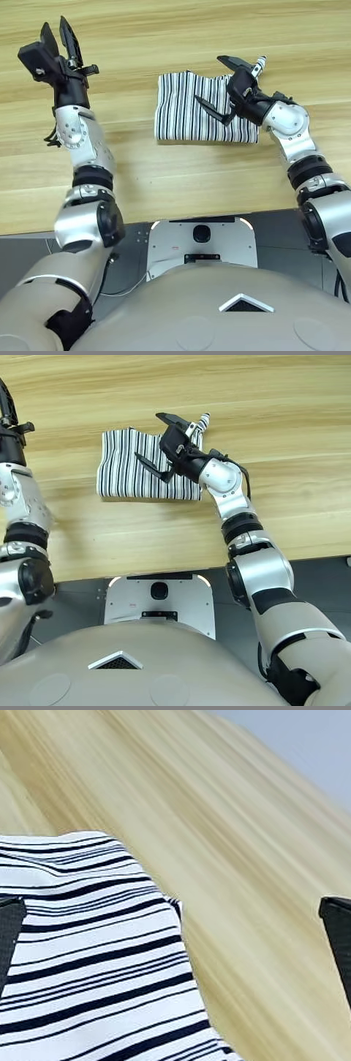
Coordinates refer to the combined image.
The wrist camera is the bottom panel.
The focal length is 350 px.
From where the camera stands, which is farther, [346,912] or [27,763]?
[27,763]

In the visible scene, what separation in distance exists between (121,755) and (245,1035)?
0.334m

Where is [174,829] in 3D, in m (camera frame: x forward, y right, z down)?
(0.336, -0.001, -0.053)

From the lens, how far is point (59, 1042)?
0.143 metres

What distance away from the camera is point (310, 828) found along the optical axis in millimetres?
582

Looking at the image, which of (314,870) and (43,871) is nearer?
(43,871)

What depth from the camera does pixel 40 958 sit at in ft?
0.548

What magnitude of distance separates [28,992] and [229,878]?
0.205 meters

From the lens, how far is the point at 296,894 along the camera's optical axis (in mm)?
359

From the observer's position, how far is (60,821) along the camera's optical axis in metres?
0.257

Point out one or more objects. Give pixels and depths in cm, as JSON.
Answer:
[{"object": "planks", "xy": [158, 759], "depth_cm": 46.2}, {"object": "striped T-shirt", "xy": [76, 982], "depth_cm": 16.7}]

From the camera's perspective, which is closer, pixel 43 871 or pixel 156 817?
pixel 43 871

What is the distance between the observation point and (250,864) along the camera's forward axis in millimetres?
359

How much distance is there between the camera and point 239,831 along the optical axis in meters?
0.412

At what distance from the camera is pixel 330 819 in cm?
70.2

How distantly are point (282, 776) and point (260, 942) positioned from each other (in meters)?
0.625

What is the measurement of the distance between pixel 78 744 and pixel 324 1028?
344 mm

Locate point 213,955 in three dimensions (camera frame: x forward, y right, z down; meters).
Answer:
(0.229, 0.025, 0.045)
